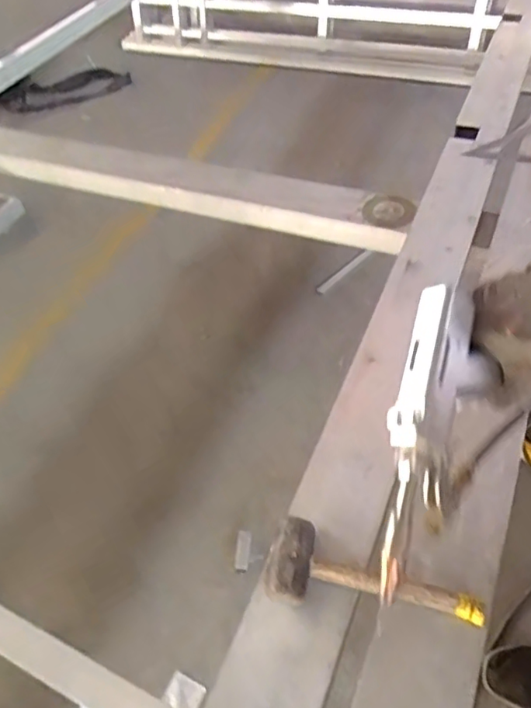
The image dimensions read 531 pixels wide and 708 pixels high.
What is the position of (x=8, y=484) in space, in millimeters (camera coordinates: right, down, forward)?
(-716, 364, 1600)

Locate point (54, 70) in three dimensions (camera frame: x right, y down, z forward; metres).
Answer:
(-0.854, -1.151, 2.247)

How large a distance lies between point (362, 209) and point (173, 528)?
89.3 cm

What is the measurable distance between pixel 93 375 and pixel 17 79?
1241 mm

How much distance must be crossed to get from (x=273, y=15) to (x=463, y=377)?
8.514ft

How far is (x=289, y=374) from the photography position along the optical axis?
5.153ft

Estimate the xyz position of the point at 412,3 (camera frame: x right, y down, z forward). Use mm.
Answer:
(614, -1462, 2261)

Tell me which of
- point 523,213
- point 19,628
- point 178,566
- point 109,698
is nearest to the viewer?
point 109,698

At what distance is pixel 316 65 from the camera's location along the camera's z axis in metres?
2.58

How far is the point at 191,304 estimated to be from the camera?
1.66 m

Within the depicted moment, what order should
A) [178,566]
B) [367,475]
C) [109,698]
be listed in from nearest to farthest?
[109,698]
[367,475]
[178,566]

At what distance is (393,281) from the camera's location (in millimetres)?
1032

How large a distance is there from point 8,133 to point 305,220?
1.03m

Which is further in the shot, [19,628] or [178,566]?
[178,566]

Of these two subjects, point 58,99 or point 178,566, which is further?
point 58,99

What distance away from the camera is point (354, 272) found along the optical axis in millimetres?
1650

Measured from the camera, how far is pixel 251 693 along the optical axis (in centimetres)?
66.0

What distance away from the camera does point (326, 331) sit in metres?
1.62

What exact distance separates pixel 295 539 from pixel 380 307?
476 millimetres

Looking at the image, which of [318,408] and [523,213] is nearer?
[523,213]

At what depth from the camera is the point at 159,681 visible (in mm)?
1132

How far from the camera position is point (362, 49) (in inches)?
101.32

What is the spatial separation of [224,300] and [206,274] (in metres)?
0.13
